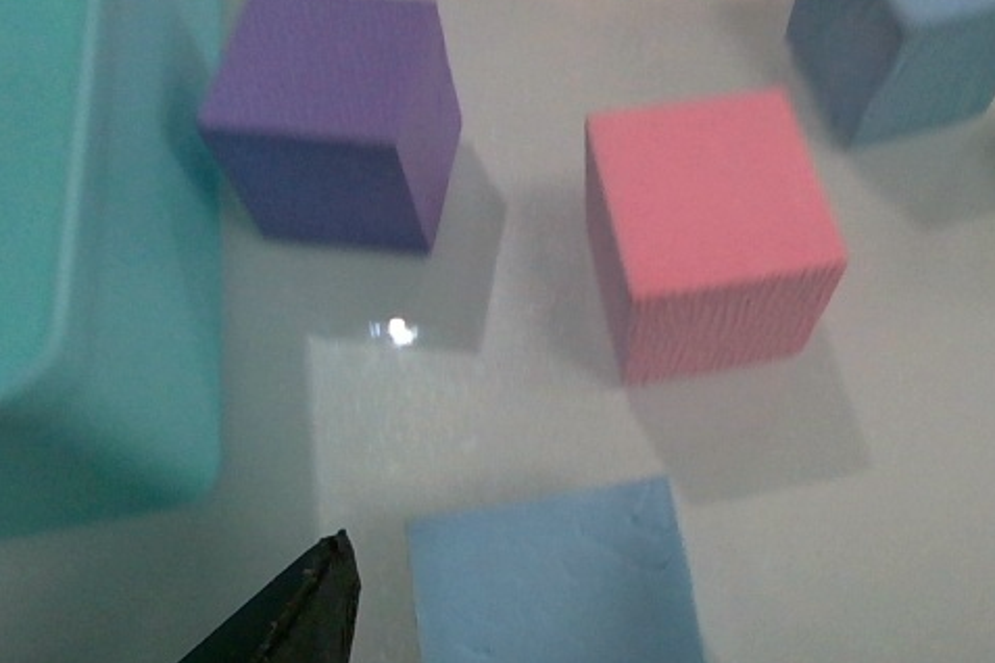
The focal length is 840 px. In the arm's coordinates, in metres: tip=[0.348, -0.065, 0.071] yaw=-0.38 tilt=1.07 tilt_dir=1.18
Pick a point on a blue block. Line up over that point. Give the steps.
Blue block: at (562, 649)
Going straight down, the gripper lands at: (618, 657)
Offset right in the image ≈ -0.012 m
Offset up in the image ≈ 0.001 m
Image right, in the arm's axes = (cos(yaw), sin(yaw)) = (cos(-0.38), sin(-0.38)) = (0.929, -0.371)
Image up, in the arm's axes = (-sin(yaw), cos(yaw)) = (0.371, 0.929)
Move = offset right × image right + offset up × image up = -0.012 × (0.929, -0.371) + 0.001 × (0.371, 0.929) = (-0.011, 0.005) m
Goal = tip + move = (0.348, -0.065) + (-0.011, 0.005) = (0.337, -0.060) m
Length of the move = √((-0.011)² + 0.005²) = 0.012 m
Already lined up (within 0.02 m)? 0.012 < 0.02, so yes
